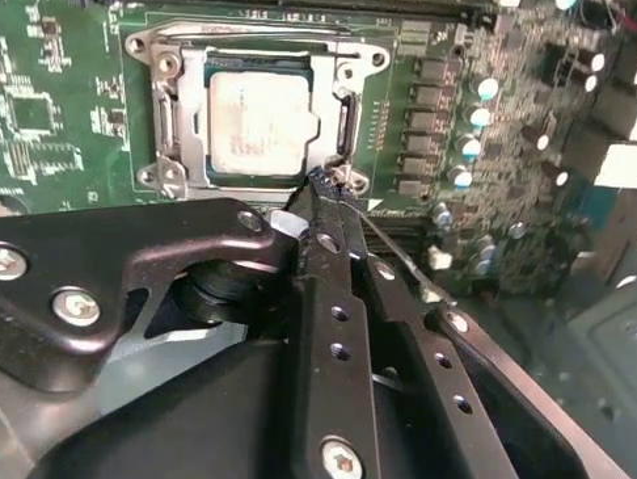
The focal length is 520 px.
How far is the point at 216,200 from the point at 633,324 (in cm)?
17.9

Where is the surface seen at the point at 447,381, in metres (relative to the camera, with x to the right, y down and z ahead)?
(0.021, 0.023, 0.088)

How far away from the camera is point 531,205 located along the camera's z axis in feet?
0.831

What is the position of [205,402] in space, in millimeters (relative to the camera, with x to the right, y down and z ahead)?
(-15, 22, 69)

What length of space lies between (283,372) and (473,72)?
0.175 metres

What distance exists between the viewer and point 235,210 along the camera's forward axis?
0.364 feet

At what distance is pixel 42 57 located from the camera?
194 mm

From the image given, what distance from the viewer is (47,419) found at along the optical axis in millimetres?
63

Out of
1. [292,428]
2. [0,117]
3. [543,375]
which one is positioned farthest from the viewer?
[543,375]

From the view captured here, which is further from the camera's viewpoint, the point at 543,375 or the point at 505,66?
the point at 543,375

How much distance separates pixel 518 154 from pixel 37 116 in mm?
207

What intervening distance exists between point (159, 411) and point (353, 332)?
0.036m

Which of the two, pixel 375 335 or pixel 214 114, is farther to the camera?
pixel 214 114

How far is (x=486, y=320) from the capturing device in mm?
262

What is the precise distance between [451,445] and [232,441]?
0.031 meters

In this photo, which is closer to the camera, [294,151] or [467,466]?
[467,466]

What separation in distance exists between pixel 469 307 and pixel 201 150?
0.156 meters

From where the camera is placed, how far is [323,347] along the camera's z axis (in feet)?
0.265

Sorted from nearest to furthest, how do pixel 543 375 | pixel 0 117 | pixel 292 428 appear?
1. pixel 292 428
2. pixel 0 117
3. pixel 543 375

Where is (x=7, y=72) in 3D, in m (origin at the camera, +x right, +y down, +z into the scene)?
(-0.122, -0.065, 0.195)

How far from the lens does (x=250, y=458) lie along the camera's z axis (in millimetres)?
65

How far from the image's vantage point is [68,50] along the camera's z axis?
194mm

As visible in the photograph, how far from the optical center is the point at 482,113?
21.7 cm
